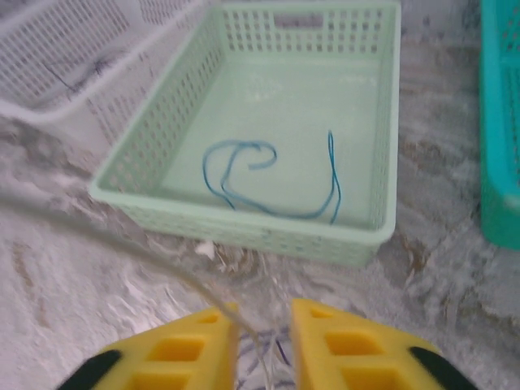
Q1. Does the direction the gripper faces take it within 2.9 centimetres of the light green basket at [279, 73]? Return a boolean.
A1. False

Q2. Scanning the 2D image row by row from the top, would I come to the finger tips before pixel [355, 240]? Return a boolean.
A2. False.

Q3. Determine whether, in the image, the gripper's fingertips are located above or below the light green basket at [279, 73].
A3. The gripper's fingertips appear below the light green basket at [279, 73] in the image.

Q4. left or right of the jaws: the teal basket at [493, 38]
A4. right

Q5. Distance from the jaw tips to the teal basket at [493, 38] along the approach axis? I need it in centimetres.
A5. 24.5 centimetres ahead.

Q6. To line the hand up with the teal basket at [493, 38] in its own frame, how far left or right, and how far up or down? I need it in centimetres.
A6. Move 20.8 centimetres right and 7.9 centimetres up.

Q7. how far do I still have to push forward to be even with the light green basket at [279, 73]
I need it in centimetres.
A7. 42.4 centimetres from the fingertips.

